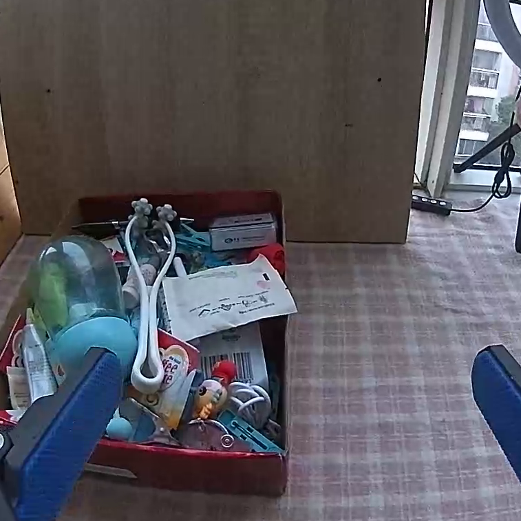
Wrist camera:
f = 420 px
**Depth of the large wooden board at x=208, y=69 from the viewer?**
It's about 0.45 m away.

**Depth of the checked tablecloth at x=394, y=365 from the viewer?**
It's about 0.39 m away.

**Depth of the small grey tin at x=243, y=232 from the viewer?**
It's about 0.41 m away.

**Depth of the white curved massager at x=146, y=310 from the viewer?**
It's about 0.31 m away.

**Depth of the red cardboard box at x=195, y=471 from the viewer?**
It's about 0.25 m away.

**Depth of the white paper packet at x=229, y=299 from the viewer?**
It's about 0.32 m away.

